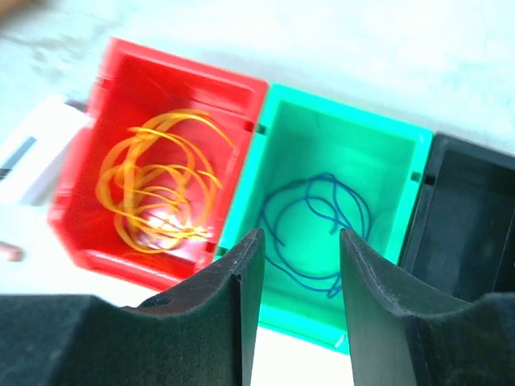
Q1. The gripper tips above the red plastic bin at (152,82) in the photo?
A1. No.

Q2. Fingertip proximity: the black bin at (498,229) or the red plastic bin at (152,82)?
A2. The red plastic bin.

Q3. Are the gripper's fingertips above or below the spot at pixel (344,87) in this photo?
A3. Below.

